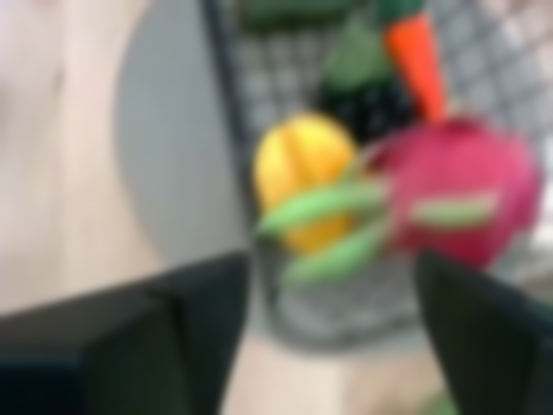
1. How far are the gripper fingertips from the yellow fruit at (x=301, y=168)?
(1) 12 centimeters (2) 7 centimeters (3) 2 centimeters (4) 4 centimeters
(1) 12 centimeters
